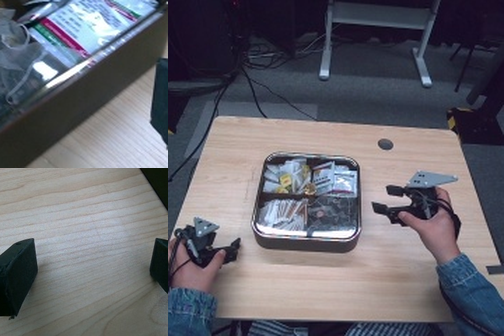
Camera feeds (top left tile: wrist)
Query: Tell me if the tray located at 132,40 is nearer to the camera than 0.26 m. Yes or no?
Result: Yes.
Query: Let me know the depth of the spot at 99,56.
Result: Estimated at 189 mm.
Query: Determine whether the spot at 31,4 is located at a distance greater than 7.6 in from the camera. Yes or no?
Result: Yes.
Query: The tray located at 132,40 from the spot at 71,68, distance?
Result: My estimate is 48 mm.
